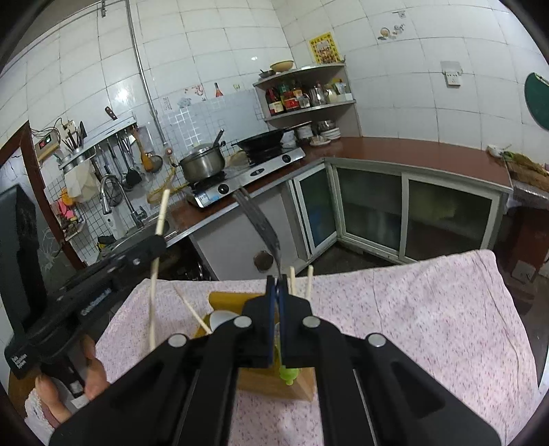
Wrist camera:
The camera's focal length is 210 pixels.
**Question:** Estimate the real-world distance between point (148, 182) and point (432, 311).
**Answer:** 150.2 centimetres

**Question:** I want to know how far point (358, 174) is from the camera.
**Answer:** 116.4 centimetres

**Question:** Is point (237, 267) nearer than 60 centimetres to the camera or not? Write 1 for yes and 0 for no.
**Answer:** 0

